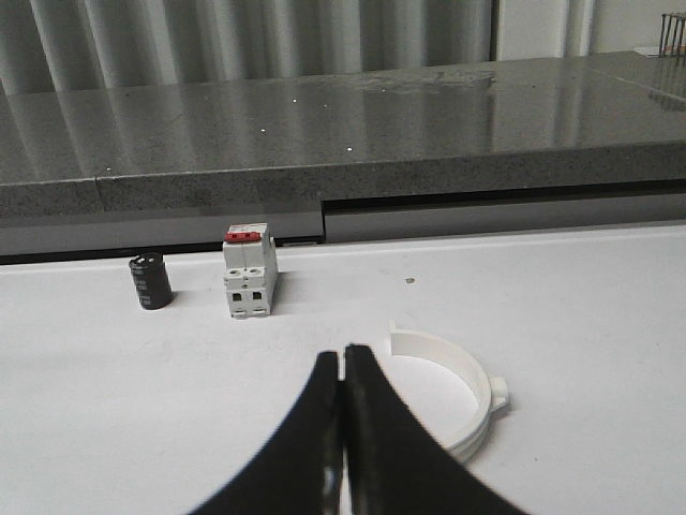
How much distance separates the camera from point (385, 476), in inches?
2.7
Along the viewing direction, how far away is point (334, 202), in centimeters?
58.9
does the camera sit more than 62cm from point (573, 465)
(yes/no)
no
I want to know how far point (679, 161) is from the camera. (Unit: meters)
0.526
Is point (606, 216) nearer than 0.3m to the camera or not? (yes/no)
no
